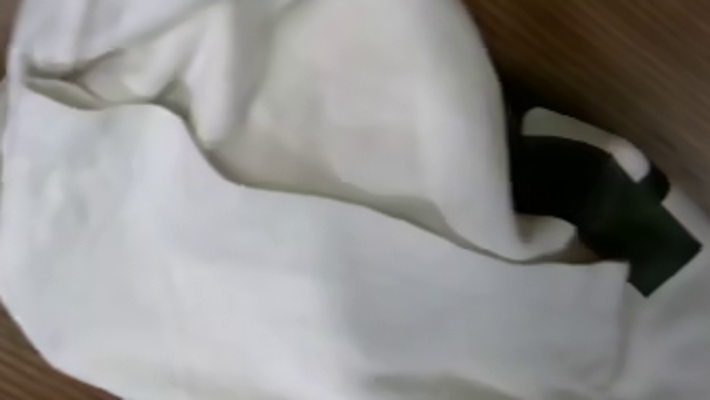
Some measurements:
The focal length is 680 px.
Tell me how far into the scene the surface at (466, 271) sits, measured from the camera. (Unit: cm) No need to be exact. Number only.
17
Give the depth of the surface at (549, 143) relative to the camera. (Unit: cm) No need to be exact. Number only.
18
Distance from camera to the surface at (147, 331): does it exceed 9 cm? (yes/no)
Yes.
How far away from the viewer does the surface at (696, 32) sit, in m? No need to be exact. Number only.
0.19
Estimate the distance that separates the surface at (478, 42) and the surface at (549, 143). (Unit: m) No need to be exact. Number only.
0.04
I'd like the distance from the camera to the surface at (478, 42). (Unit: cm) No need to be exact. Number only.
16
